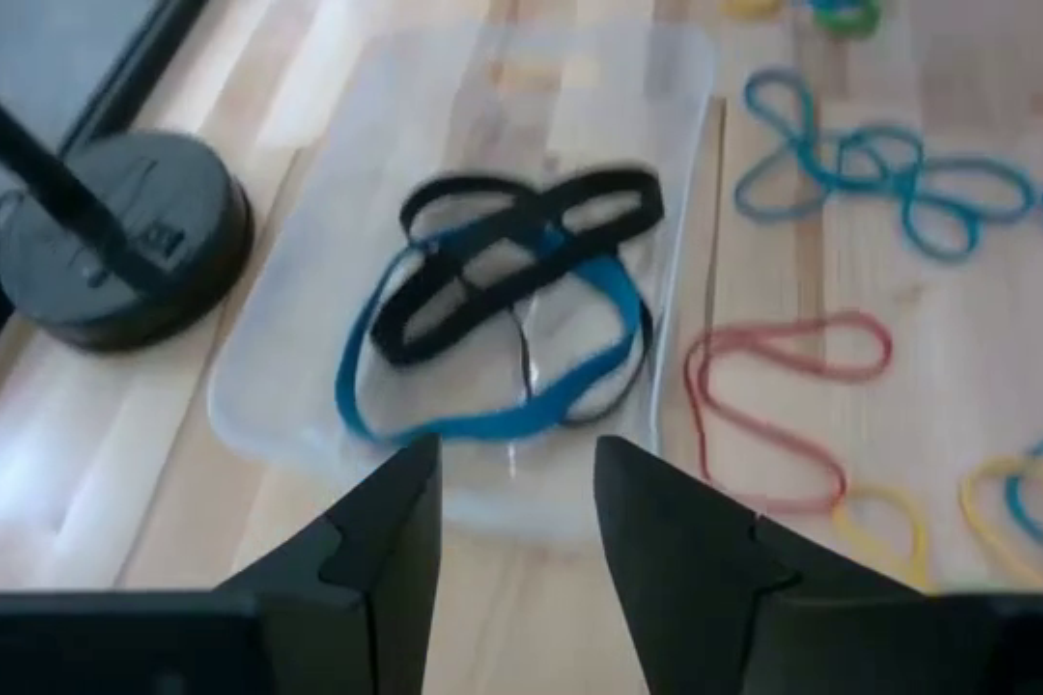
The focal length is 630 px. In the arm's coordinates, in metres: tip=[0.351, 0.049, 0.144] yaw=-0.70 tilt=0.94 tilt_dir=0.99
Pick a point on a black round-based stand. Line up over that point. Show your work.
Black round-based stand: pixel (124, 234)
Spot straight below the gripper: (553, 615)
Gap right in the image ~ -0.196 m
Gap up in the image ~ 0.174 m
Image right, in the arm's axes = (cos(yaw), sin(yaw)) = (cos(-0.70), sin(-0.70)) = (0.765, -0.644)
Image up, in the arm's axes = (-sin(yaw), cos(yaw)) = (0.644, 0.765)
Move = gap right * image right + gap up * image up = -0.196 * (0.765, -0.644) + 0.174 * (0.644, 0.765) = (-0.038, 0.259) m
New position = tip + move = (0.351, 0.049) + (-0.038, 0.259) = (0.313, 0.308) m
Length of the move = sqrt((-0.038)**2 + 0.259**2) = 0.262 m
Lined up already (within 0.02 m)? 0.262 >= 0.02, so no
